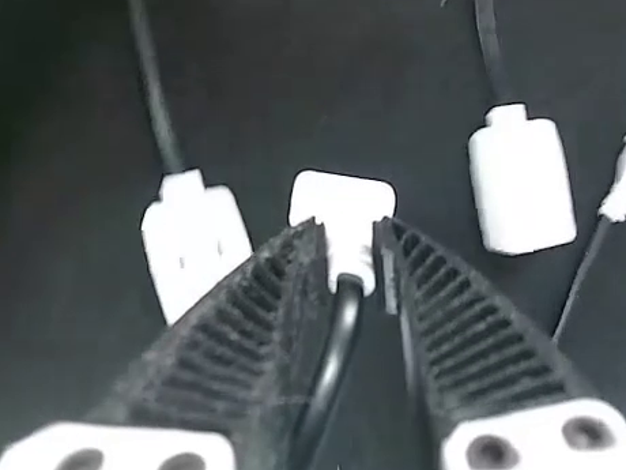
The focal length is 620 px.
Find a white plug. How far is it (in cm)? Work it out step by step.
Pixel: (521, 191)
Edges: (506, 105), (533, 251)
Size in the image = √((533 - 506)² + (251 - 105)²) = 148 px
Physical size ≈ 5.8 cm
Depth = focal length · physical size / size in the image = 620 · 5.8 / 148 = 24.3 cm
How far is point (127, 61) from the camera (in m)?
0.204
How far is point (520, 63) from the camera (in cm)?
25.8
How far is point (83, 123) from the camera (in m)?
0.200
